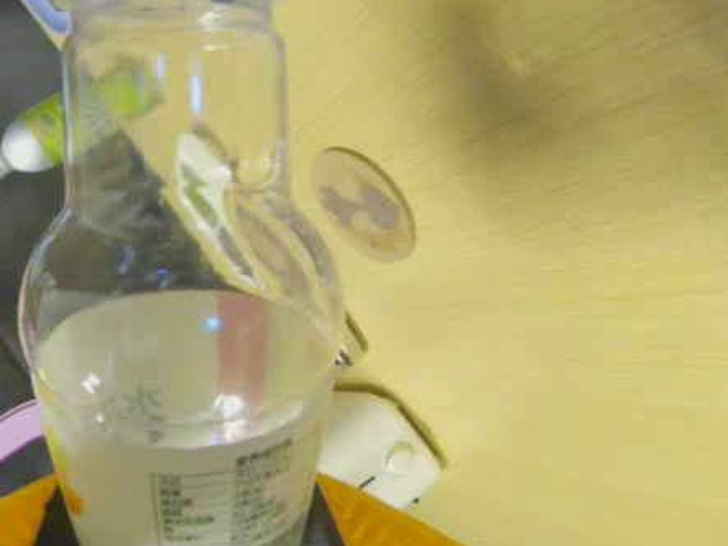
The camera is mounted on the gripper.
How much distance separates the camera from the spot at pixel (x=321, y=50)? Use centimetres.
30.2 centimetres

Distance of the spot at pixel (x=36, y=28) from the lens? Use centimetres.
68.7 centimetres

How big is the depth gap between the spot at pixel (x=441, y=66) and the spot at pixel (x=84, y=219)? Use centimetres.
18.1 centimetres

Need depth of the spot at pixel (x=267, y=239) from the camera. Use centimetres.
9.0 centimetres

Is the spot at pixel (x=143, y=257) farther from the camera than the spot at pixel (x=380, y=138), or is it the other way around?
the spot at pixel (x=380, y=138)

